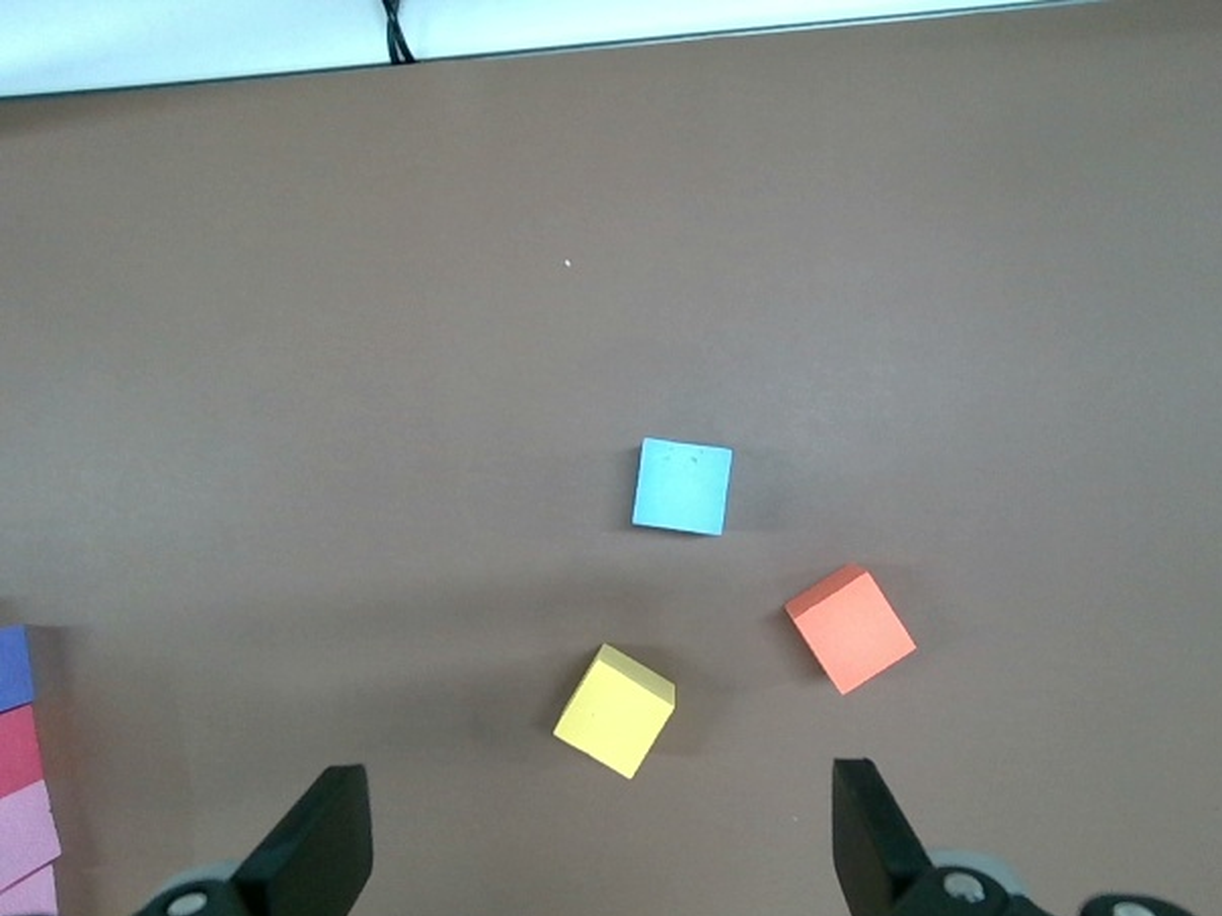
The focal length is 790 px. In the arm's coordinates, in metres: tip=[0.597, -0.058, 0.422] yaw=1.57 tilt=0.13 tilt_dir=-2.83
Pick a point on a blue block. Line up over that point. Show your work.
Blue block: at (681, 487)
Going straight down, the gripper lands at: (658, 575)
Offset right in the image ≈ 0.018 m
Offset up in the image ≈ 0.065 m
Image right, in the arm's axes = (cos(yaw), sin(yaw)) = (cos(1.57), sin(1.57)) = (0.001, 1.000)
Image up, in the arm's axes = (-sin(yaw), cos(yaw)) = (-1.000, 0.001)
Move = offset right × image right + offset up × image up = 0.018 × (0.001, 1.000) + 0.065 × (-1.000, 0.001) = (-0.065, 0.018) m
Goal = tip + move = (0.597, -0.058) + (-0.065, 0.018) = (0.532, -0.040) m
Length of the move = √((-0.065)² + 0.018²) = 0.067 m
Lined up before moving (within 0.02 m)? 0.067 ≥ 0.02, so no
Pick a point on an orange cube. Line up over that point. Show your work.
Orange cube: at (844, 617)
Going straight down, the gripper lands at: (658, 575)
Offset right in the image ≈ 0.128 m
Offset up in the image ≈ -0.025 m
Image right, in the arm's axes = (cos(yaw), sin(yaw)) = (cos(1.57), sin(1.57)) = (0.001, 1.000)
Image up, in the arm's axes = (-sin(yaw), cos(yaw)) = (-1.000, 0.001)
Move = offset right × image right + offset up × image up = 0.128 × (0.001, 1.000) + (-0.025) × (-1.000, 0.001) = (0.025, 0.128) m
Goal = tip + move = (0.597, -0.058) + (0.025, 0.128) = (0.622, 0.070) m
Length of the move = √(0.025² + 0.128²) = 0.130 m
Lined up before moving (within 0.02 m)? 0.130 ≥ 0.02, so no
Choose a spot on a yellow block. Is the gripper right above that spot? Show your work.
Yellow block: at (619, 710)
Going straight down, the gripper lands at: (658, 575)
Offset right in the image ≈ -0.027 m
Offset up in the image ≈ -0.085 m
Image right, in the arm's axes = (cos(yaw), sin(yaw)) = (cos(1.57), sin(1.57)) = (0.001, 1.000)
Image up, in the arm's axes = (-sin(yaw), cos(yaw)) = (-1.000, 0.001)
Move = offset right × image right + offset up × image up = -0.027 × (0.001, 1.000) + (-0.085) × (-1.000, 0.001) = (0.085, -0.027) m
Goal = tip + move = (0.597, -0.058) + (0.085, -0.027) = (0.682, -0.085) m
Length of the move = √(0.085² + (-0.027)²) = 0.089 m
Lined up (within 0.02 m)? 0.089 ≥ 0.02, so no
